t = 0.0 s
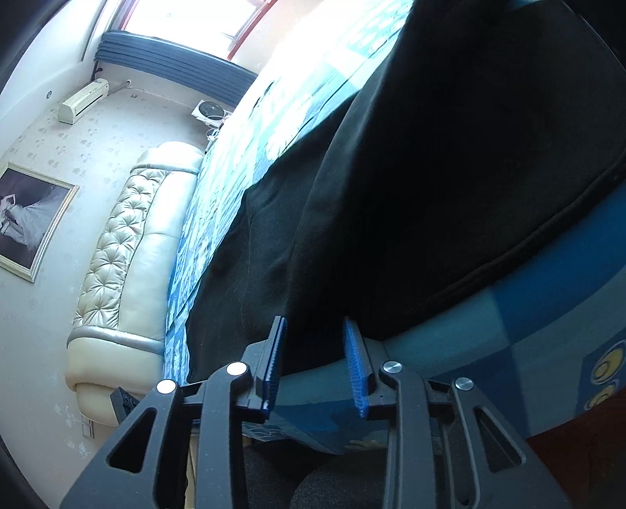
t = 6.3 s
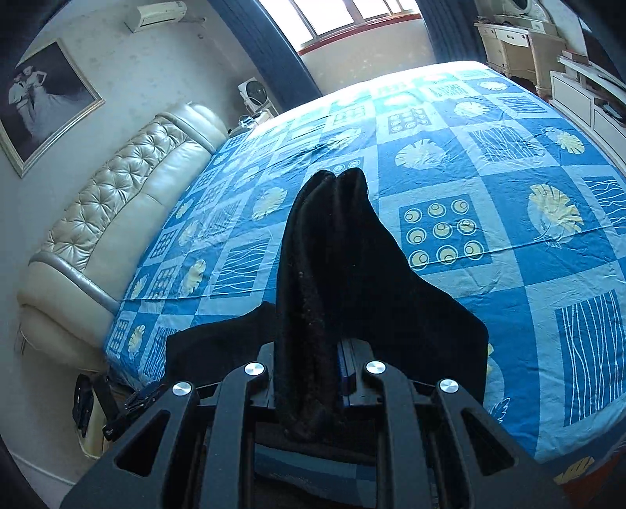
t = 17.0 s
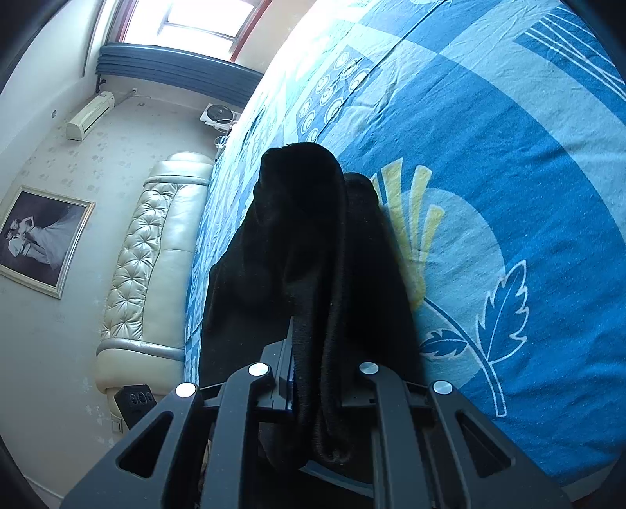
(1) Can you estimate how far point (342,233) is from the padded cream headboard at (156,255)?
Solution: 149.0 centimetres
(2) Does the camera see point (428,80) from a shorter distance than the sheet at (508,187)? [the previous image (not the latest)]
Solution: No
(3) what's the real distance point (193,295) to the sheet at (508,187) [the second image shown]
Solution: 76.6 centimetres
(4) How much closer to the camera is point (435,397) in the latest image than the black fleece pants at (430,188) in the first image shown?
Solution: 5.1 centimetres
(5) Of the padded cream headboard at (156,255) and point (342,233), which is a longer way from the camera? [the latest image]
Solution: The padded cream headboard at (156,255)
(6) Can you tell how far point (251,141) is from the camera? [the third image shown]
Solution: 58.7 centimetres
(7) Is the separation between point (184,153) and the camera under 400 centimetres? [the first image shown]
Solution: Yes
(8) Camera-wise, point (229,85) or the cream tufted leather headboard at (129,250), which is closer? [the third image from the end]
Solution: The cream tufted leather headboard at (129,250)
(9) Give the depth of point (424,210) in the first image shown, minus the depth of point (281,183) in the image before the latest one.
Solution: -58.9 centimetres
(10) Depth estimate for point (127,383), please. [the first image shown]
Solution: 71.3 centimetres
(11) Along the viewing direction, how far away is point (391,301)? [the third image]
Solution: 10.5 centimetres
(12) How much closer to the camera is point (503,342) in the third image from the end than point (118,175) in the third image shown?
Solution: 140.0 centimetres
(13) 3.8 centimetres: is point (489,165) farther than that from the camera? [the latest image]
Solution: Yes
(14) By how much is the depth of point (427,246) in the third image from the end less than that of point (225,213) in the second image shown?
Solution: 67.9 centimetres
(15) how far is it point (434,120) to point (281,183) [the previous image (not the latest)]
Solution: 50.9 centimetres
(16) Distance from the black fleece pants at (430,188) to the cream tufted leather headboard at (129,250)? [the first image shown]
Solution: 139.9 centimetres
